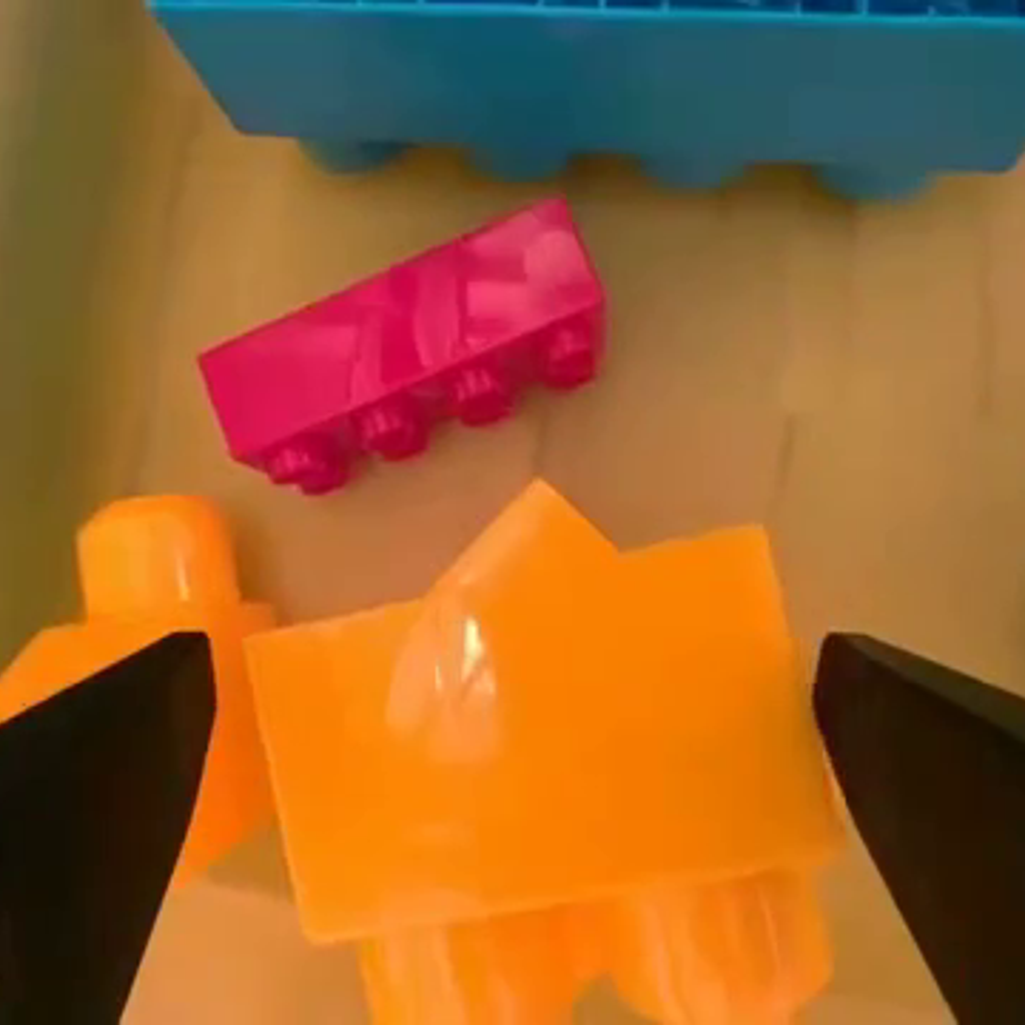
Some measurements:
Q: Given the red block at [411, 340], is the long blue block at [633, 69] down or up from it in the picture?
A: up
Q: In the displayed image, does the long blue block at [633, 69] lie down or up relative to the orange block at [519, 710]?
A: up
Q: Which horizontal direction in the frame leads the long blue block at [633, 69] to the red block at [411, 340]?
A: left
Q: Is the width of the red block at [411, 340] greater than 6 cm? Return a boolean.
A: false
